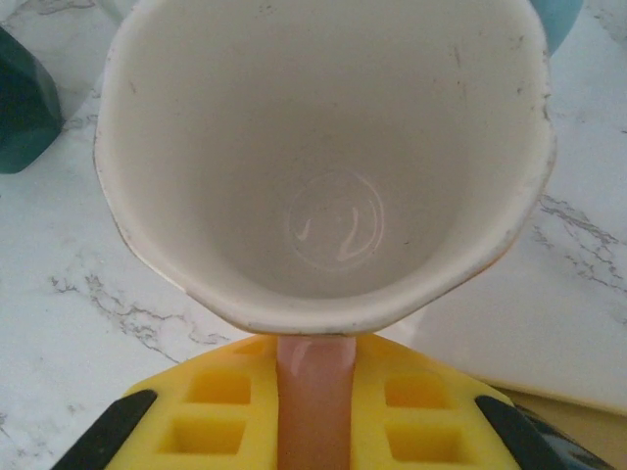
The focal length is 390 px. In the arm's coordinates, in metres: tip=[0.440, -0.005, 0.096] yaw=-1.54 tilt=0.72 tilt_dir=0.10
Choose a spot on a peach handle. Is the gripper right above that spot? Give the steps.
Peach handle: at (313, 392)
Spot straight below the gripper: (316, 352)
Error right in the image ≈ 0.002 m
Error up in the image ≈ -0.006 m
Image right, in the arm's axes = (cos(yaw), sin(yaw)) = (cos(-1.54), sin(-1.54)) = (0.031, -1.000)
Image up, in the arm's axes = (-sin(yaw), cos(yaw)) = (1.000, 0.031)
Move = error right * image right + error up * image up = 0.002 * (0.031, -1.000) + (-0.006) * (1.000, 0.031) = (-0.006, -0.002) m
Goal = tip + move = (0.440, -0.005) + (-0.006, -0.002) = (0.434, -0.007) m
Distance to move = sqrt((-0.006)^2 + (-0.002)^2) = 0.006 m
Lined up (within 0.02 m)? 0.006 < 0.02, so yes
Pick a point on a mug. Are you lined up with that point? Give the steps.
Mug: at (323, 166)
Spot straight below the gripper: (316, 352)
Error right in the image ≈ 0.001 m
Error up in the image ≈ 0.060 m
Image right, in the arm's axes = (cos(yaw), sin(yaw)) = (cos(-1.54), sin(-1.54)) = (0.031, -1.000)
Image up, in the arm's axes = (-sin(yaw), cos(yaw)) = (1.000, 0.031)
Move = error right * image right + error up * image up = 0.001 * (0.031, -1.000) + 0.060 * (1.000, 0.031) = (0.060, 0.001) m
Goal = tip + move = (0.440, -0.005) + (0.060, 0.001) = (0.500, -0.004) m
Distance to move = sqrt(0.060^2 + 0.001^2) = 0.060 m
Lined up (within 0.02 m)? 0.060 >= 0.02, so no
